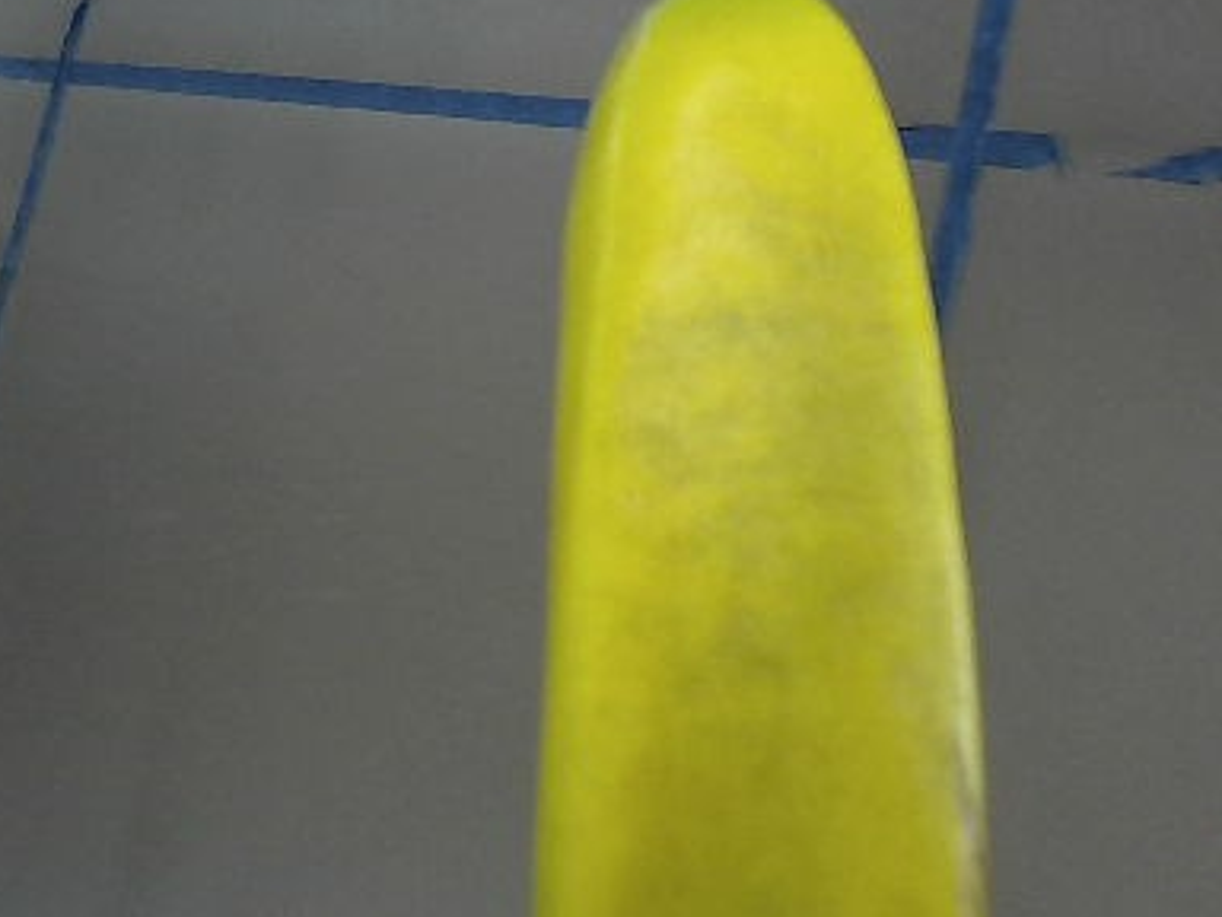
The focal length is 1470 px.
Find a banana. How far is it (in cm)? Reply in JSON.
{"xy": [762, 759], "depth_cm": 11.2}
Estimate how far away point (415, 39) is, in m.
0.52
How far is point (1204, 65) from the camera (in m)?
0.37
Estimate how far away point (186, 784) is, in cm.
50.4
